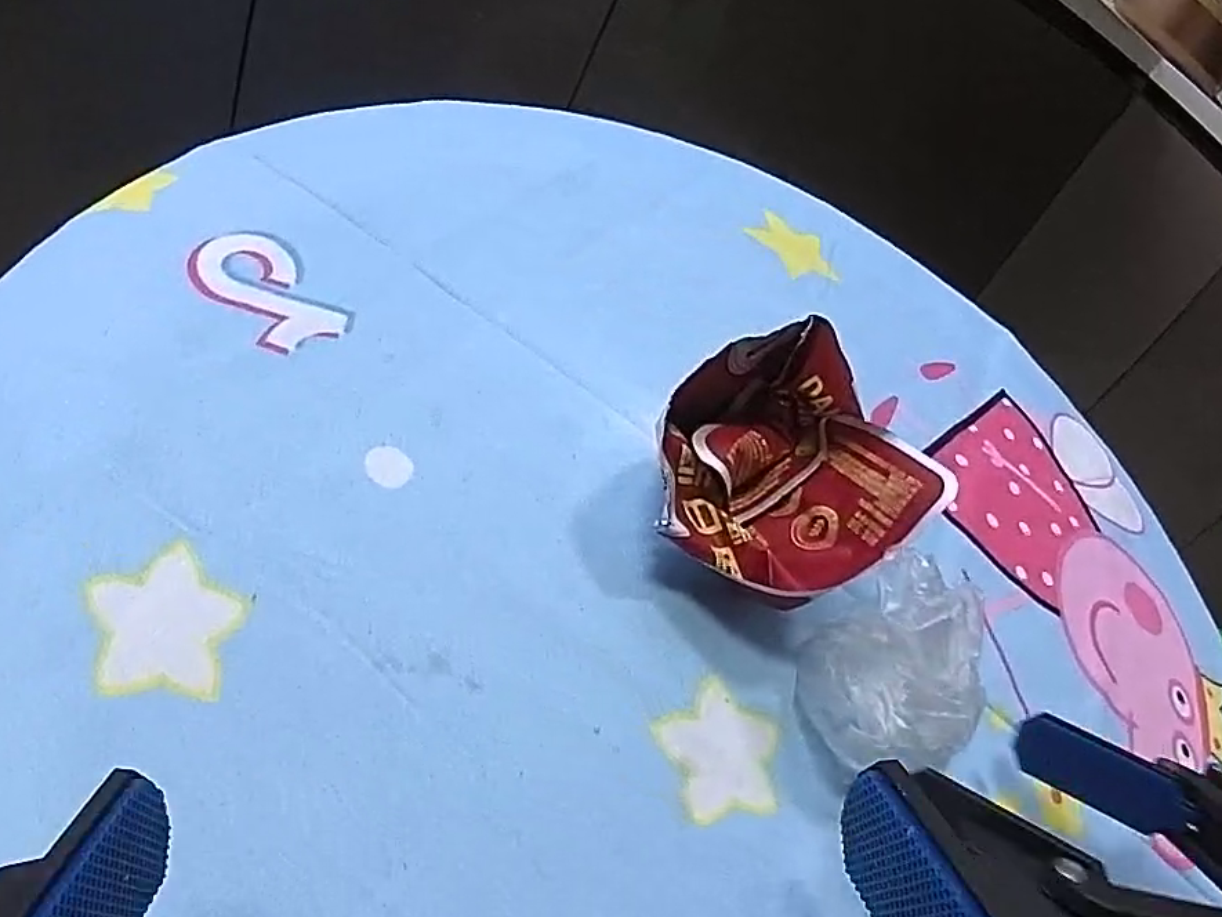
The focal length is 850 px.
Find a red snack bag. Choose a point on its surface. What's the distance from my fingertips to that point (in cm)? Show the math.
Where the fingertips would meet: at (511, 771), depth ≈ 13.1 cm
Red snack bag: at (782, 489), depth ≈ 23.3 cm
Ahead = object depth - fingertip depth = 23.3 - 13.1 = 10.2 cm
Right of the fingertips ≈ 7.7 cm
Down from the fingertips ≈ -5.2 cm
Straight-line distance = √(ahead² + right² + down²) = √(10.2² + 7.7² + (-5.2)²) = 13.8 cm
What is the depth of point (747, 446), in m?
0.231
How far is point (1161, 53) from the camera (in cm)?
95.6
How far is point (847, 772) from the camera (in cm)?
21.2
